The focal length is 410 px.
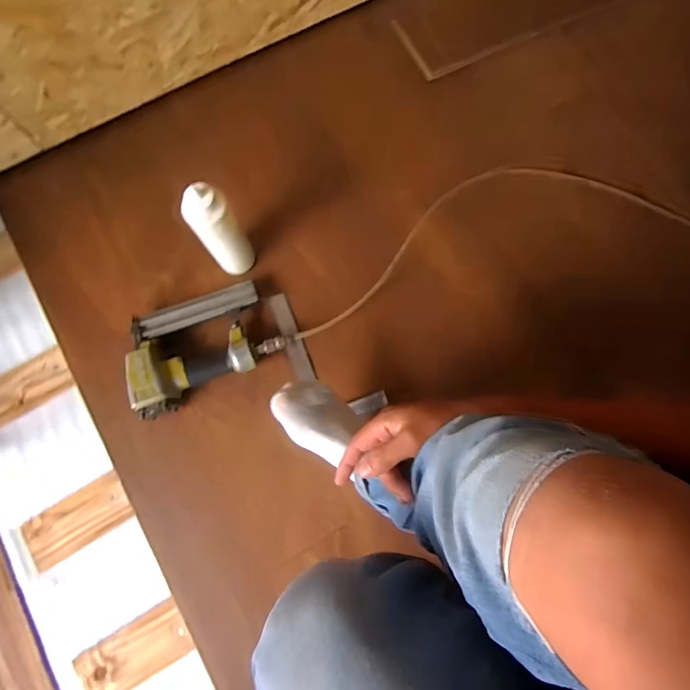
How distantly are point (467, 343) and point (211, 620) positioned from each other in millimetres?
635

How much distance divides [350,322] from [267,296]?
0.156 metres

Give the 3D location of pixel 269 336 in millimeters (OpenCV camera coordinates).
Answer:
(-123, -13, 700)

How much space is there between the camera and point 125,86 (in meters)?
0.757

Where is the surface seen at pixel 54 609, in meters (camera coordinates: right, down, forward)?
(-0.442, 0.406, 0.642)

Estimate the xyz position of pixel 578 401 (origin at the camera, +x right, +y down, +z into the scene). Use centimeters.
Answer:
(42.4, 10.3, 73.2)

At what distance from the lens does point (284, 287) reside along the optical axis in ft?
2.376

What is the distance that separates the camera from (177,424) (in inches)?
26.59

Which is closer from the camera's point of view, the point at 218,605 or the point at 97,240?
the point at 218,605

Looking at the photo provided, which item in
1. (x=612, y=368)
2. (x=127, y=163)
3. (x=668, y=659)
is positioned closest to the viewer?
(x=668, y=659)

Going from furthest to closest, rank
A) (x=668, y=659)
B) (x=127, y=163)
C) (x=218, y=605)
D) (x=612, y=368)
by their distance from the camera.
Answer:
(x=127, y=163)
(x=612, y=368)
(x=218, y=605)
(x=668, y=659)

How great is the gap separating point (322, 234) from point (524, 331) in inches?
16.69

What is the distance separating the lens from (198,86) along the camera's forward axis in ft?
2.791

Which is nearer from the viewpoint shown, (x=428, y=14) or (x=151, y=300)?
(x=151, y=300)

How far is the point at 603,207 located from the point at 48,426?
100.4 centimetres

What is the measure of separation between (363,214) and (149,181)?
1.326 ft

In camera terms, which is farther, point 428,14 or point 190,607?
point 428,14

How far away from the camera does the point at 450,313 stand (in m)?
0.813

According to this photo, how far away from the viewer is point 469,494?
253 millimetres

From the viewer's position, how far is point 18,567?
0.651 metres

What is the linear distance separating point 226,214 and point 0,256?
484 millimetres

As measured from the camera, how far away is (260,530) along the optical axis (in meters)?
0.649

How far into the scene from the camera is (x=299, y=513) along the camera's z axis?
0.653 m
